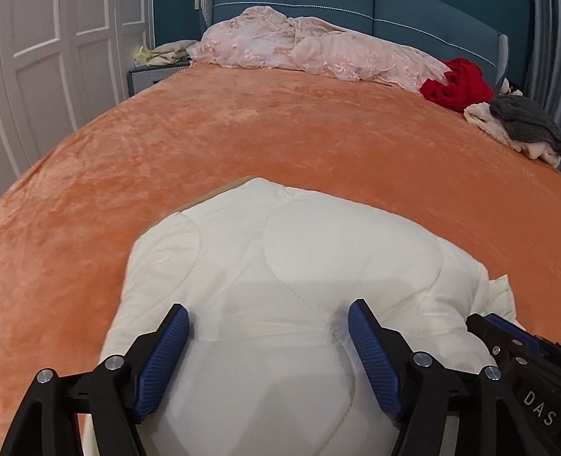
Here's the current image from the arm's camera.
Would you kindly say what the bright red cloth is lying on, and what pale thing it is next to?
The red cloth is on the orange bedspread, next to the crumpled pale pink floral fabric.
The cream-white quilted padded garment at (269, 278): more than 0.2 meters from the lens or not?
No
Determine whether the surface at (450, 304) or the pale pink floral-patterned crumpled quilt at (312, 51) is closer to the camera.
The surface at (450, 304)
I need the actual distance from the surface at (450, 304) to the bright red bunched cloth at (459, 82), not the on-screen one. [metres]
1.219 meters
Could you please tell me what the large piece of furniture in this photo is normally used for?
Sleeping or resting on
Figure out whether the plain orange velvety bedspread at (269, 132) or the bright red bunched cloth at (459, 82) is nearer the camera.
The plain orange velvety bedspread
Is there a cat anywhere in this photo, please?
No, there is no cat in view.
